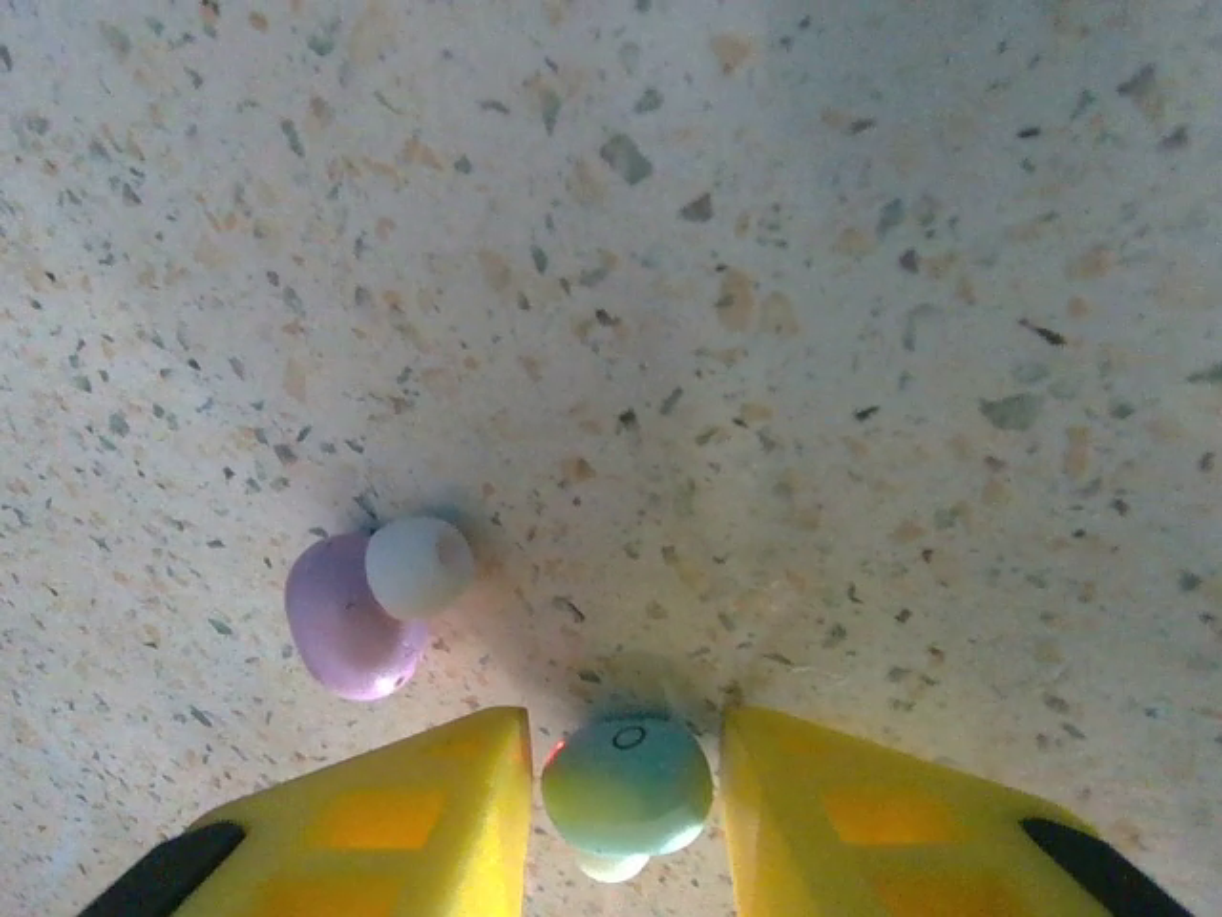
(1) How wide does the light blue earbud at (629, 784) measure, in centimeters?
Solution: It's about 1.9 cm across.
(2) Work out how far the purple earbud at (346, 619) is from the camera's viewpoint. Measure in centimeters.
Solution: The depth is 8.6 cm.
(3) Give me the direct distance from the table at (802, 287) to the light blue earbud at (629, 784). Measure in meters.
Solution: It's about 0.056 m.
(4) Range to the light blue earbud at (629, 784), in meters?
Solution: I'd say 0.082 m.
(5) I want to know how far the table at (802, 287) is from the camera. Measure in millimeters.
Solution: Its depth is about 66 mm.
